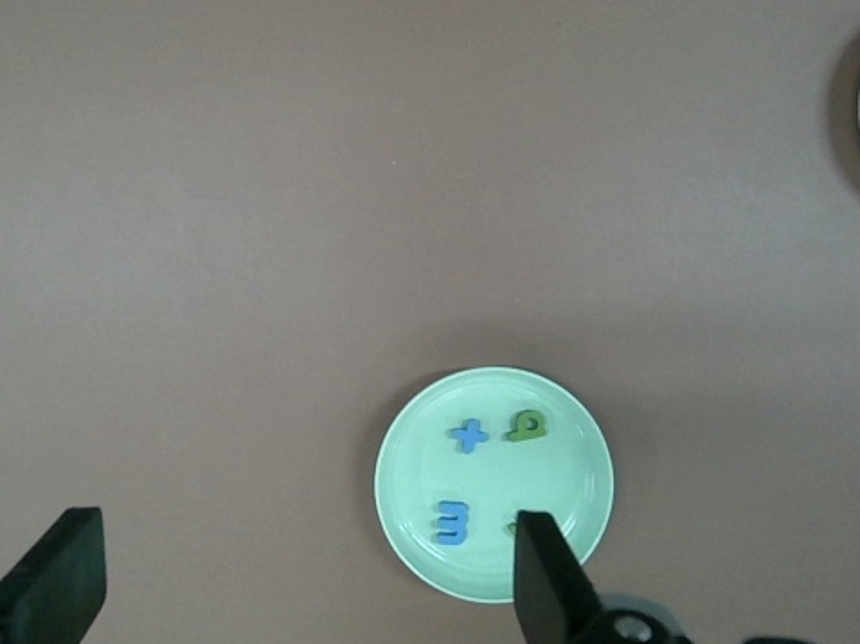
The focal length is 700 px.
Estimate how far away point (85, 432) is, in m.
0.617
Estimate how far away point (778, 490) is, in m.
0.610
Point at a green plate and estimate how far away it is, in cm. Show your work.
Location: (488, 445)
Opposite edges: (389, 537), (596, 424)
Apparent span = sqrt((596 - 389)**2 + (537 - 424)**2) = 236 px
Physical span ~ 20.0 cm
Distance = focal length * physical span / apparent span = 700 * 20.0 / 236 = 59.3 cm
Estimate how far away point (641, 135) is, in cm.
61.3
